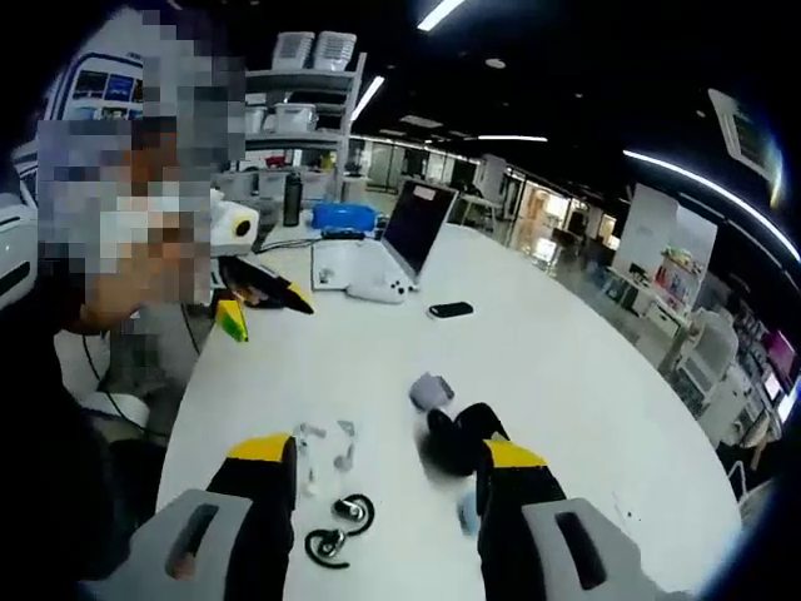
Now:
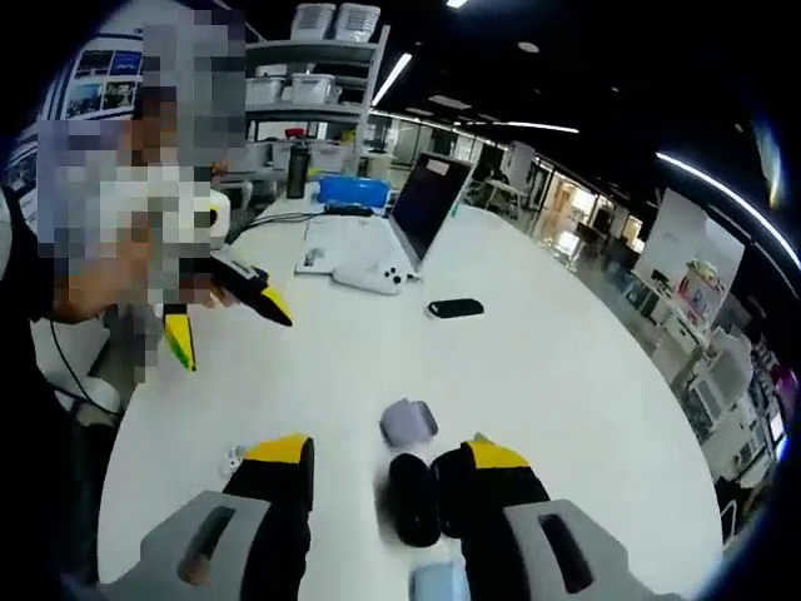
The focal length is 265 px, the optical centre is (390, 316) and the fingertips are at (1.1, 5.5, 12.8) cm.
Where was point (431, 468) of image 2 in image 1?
[455, 422]
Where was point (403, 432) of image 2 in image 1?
[430, 398]
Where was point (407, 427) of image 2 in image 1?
[432, 394]
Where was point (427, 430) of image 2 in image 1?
[446, 396]
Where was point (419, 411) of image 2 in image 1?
[439, 383]
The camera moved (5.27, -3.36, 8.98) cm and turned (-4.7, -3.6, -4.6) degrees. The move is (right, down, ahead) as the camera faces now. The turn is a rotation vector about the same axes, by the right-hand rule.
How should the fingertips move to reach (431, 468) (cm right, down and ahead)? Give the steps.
Same point in image 1: (455, 422)
Lens distortion: too large to triangulate
Estimated depth ≈ 23.0 cm
Right of the camera ≈ 4.0 cm
Down from the camera ≈ 15.1 cm
From the fingertips = (right, down, depth) − fingertips = (4.0, 15.1, 23.0) − (1.1, 5.5, 12.8) = (2.9, 9.6, 10.2) cm
Between the fingers? no
